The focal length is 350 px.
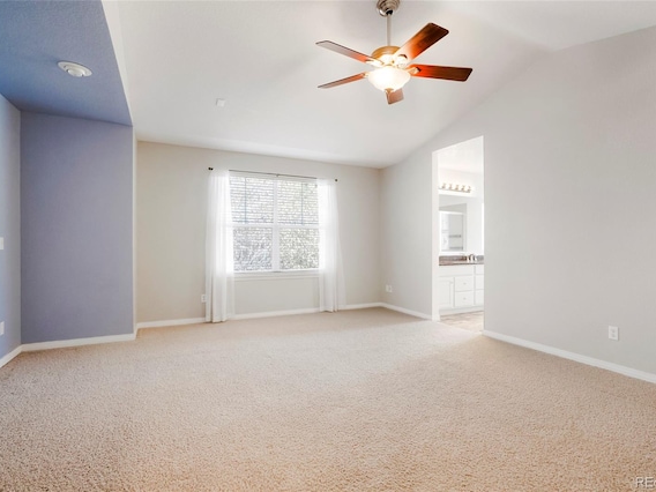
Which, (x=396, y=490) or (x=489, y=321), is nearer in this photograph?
(x=396, y=490)

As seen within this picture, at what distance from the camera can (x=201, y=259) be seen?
4.98 metres

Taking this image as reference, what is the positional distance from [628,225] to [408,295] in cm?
309

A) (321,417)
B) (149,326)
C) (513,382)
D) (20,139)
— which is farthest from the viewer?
(149,326)

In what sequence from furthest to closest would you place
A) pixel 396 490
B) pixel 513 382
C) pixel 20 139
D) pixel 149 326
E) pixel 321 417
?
1. pixel 149 326
2. pixel 20 139
3. pixel 513 382
4. pixel 321 417
5. pixel 396 490

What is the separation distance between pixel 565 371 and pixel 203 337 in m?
3.72

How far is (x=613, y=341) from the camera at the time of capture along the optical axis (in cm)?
292

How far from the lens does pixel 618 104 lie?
2883mm

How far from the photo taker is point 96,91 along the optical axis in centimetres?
318

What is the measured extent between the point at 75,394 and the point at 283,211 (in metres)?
3.52

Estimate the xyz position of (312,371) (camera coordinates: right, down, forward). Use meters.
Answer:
(-0.13, 1.09, 3.03)

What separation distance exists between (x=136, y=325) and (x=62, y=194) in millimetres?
1753

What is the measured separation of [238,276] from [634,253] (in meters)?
4.57

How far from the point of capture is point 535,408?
7.44 feet

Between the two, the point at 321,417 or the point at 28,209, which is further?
the point at 28,209

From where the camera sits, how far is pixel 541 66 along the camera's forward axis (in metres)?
3.46

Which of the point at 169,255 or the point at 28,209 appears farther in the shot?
the point at 169,255

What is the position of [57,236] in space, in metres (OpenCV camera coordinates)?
(-2.88, -0.11, 3.82)

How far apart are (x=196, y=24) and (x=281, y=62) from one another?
78 cm

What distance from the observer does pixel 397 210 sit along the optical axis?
574 centimetres

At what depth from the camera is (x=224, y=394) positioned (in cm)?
258

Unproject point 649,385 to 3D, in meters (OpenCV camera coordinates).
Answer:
(2.51, 1.08, 2.62)

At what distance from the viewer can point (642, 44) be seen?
8.96 feet
